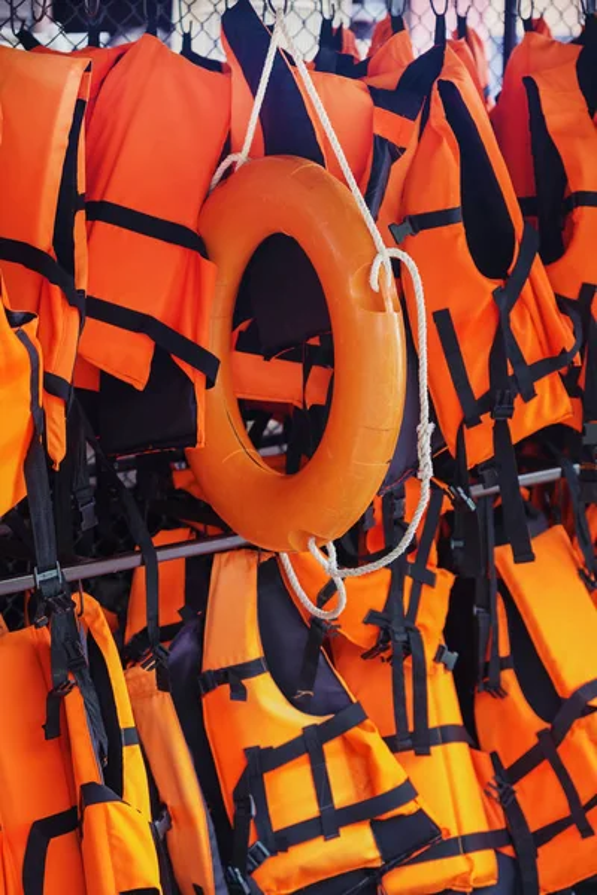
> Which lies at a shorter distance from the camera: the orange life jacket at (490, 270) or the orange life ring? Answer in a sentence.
It's the orange life ring.
